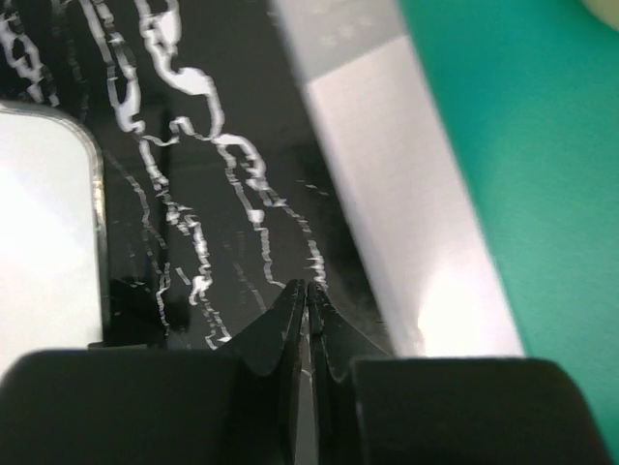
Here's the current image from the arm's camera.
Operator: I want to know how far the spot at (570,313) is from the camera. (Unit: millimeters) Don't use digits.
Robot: One hundred thirty-two millimetres.
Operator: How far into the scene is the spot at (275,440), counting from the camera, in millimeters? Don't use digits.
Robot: Sixty-one millimetres.
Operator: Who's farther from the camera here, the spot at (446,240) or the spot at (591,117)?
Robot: The spot at (446,240).
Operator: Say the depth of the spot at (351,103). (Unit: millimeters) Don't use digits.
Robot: One hundred thirty-nine millimetres.
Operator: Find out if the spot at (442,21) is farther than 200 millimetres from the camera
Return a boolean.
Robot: False
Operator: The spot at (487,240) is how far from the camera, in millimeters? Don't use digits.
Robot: One hundred thirty-six millimetres.
